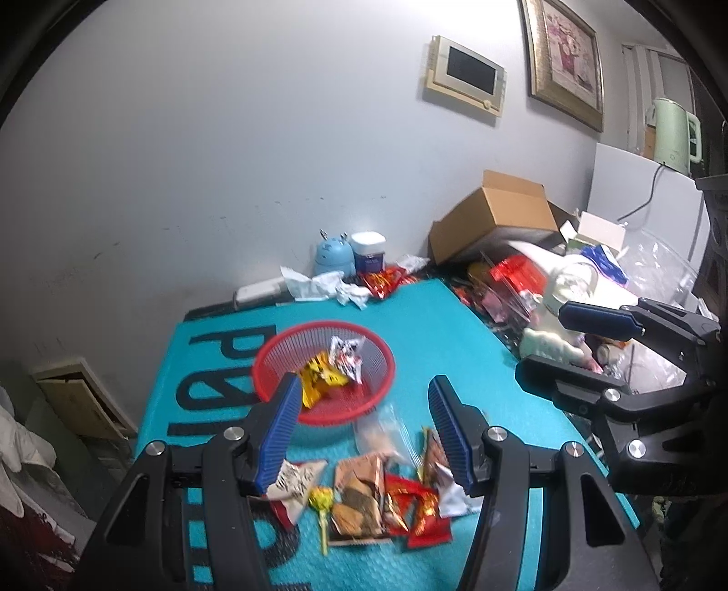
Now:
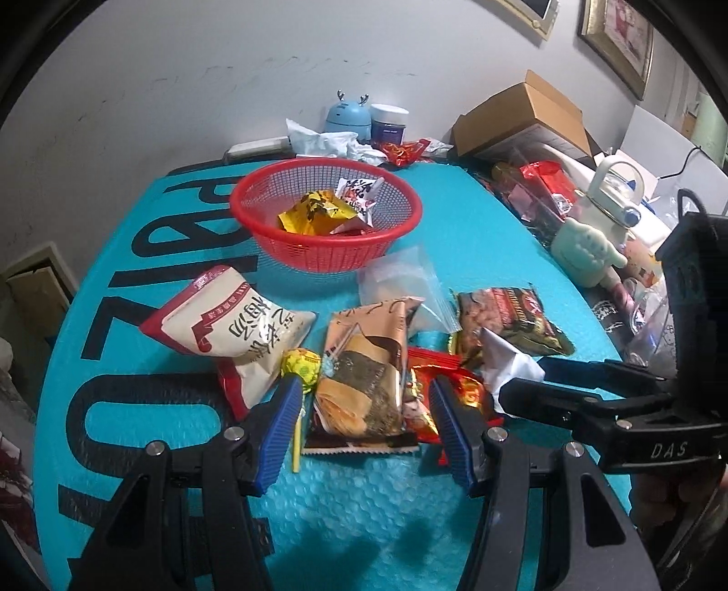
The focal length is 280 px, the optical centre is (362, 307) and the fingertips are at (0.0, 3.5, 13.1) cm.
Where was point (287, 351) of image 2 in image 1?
[311, 489]
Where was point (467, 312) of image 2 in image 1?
[430, 447]
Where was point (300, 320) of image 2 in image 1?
[317, 471]
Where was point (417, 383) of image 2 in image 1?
[392, 502]
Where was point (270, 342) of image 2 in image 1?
[301, 490]
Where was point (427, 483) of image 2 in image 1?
[405, 556]
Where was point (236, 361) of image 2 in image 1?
[282, 500]
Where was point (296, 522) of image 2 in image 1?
[328, 583]
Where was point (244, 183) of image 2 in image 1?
[260, 361]
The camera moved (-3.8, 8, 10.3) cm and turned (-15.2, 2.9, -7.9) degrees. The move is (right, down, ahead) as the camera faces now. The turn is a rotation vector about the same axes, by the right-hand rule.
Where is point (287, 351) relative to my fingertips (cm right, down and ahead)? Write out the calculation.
Same point in image 1: (311, 489)
Lens distortion: too large to triangulate
Estimated depth: about 16.3 cm
Right of the camera: about -4.5 cm
Down from the camera: about 2.7 cm
From the fingertips = (right, down, depth) - fingertips = (-4.5, 2.7, 16.3) - (0.0, 3.5, 13.1) = (-4.5, -0.8, 3.2) cm
If I closed now, would that point be between the fingertips? no
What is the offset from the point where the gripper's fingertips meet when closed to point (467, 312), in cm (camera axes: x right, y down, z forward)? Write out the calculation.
Same point in image 1: (430, 447)
Lens distortion: noticeable, but triangulation still works here
Corrected for the turn = (430, 447) rotated by (15.2, -2.9, 7.9) degrees = (397, 369)
Shift in x = 397 - 467 = -70 px
Pixels from centre = 397 - 362 = 35 px
Depth = (focal length * move right - pixels from centre * move ahead) / shift = (280 * (-3.8) - 35 * 10.3) / (-70) = (-1064 - 360.5) / (-70) = -1424.5 / (-70) = 20.4 cm
Right of the camera: about 8.0 cm
Down from the camera: about 0.4 cm
From the fingertips = (right, down, depth) - fingertips = (8.0, 0.4, 20.4) - (0.0, 3.5, 13.1) = (8.0, -3.1, 7.3) cm
If I closed now, would that point be between the fingertips? no
